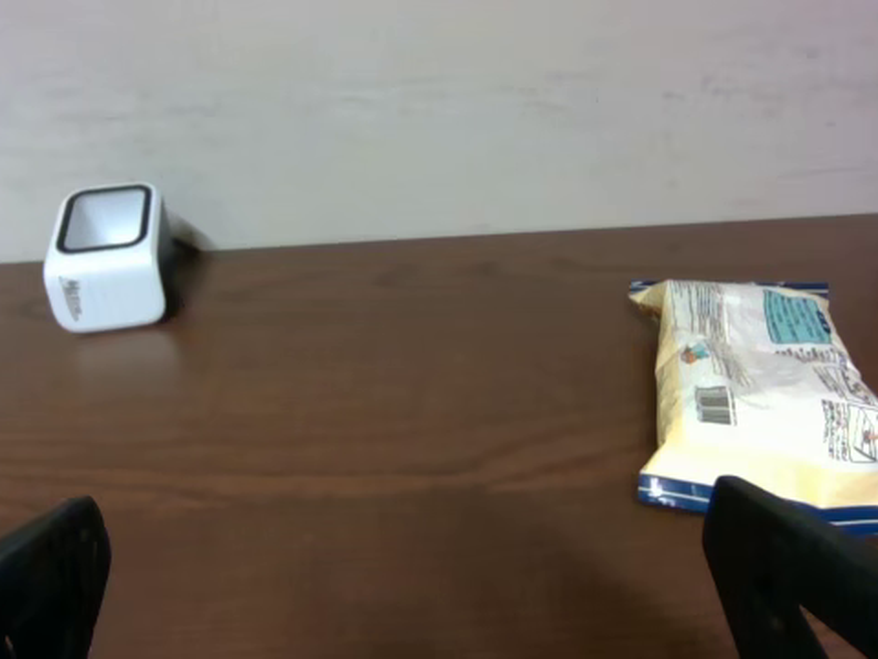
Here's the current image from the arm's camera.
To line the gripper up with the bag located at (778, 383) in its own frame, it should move 21cm to the right and 9cm down.
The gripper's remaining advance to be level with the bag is 21cm.
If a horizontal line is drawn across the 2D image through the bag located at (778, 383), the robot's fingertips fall below it.
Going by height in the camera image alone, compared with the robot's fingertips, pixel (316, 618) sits lower.
